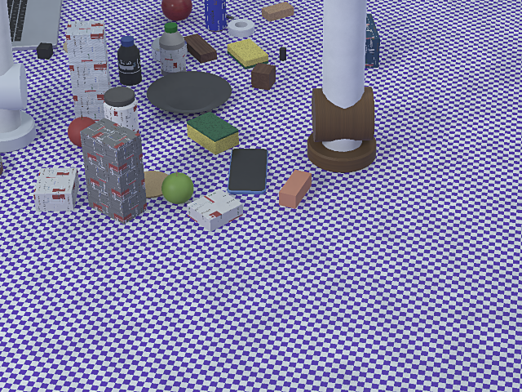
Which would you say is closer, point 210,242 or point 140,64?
point 210,242

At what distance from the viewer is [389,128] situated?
2.542 meters

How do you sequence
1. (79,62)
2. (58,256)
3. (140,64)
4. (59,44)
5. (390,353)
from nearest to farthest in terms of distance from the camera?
1. (390,353)
2. (58,256)
3. (79,62)
4. (140,64)
5. (59,44)

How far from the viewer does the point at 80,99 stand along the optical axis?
2.543 metres

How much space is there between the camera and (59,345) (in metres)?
1.981

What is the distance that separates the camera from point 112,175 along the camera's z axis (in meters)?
2.213

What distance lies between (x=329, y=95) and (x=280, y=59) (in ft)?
1.576

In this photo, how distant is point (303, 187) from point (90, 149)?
0.424 metres

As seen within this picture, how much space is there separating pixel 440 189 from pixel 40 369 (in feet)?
2.899

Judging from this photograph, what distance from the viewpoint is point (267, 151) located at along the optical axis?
245.7cm

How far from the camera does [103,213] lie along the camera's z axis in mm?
2291

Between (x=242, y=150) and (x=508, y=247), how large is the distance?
1.966ft

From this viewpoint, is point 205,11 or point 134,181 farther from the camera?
point 205,11

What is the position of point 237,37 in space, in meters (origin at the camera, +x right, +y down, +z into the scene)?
(-0.057, -0.392, 2.906)

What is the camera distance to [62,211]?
2.302 m

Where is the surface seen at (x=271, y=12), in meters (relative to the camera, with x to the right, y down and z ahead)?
(0.026, -0.461, 2.964)

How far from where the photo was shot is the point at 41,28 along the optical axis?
9.630 feet

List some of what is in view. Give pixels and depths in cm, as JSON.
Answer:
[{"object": "block", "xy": [45, 51], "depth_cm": 281.0}, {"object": "bottle", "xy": [172, 50], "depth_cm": 269.9}]
